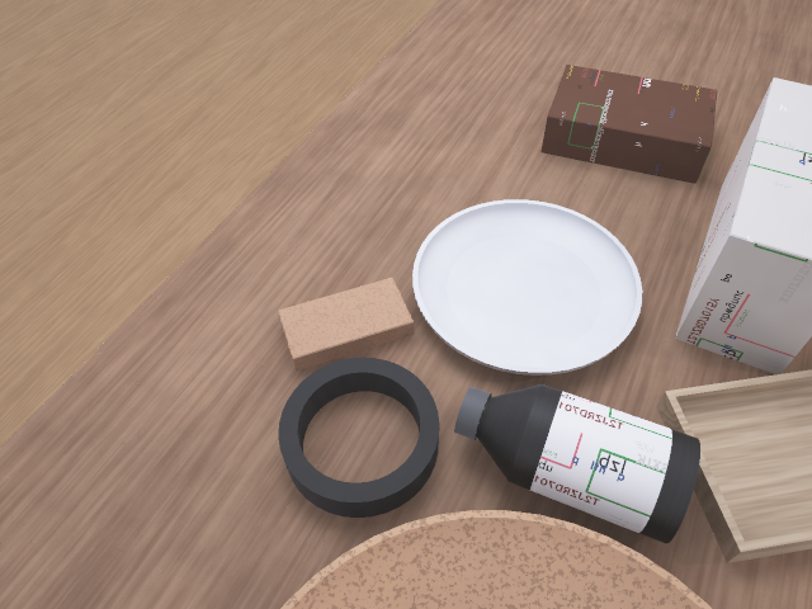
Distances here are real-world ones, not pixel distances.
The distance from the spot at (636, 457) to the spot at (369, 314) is 20.5 cm.
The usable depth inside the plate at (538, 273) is 1.5 cm.
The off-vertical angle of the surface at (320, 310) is 90°.
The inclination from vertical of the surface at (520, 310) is 90°.
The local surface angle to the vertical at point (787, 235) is 90°.
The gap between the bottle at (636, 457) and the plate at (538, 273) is 2.3 cm.
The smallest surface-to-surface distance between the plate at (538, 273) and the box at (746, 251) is 2.9 cm.
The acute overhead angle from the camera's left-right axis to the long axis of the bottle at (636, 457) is 24°.
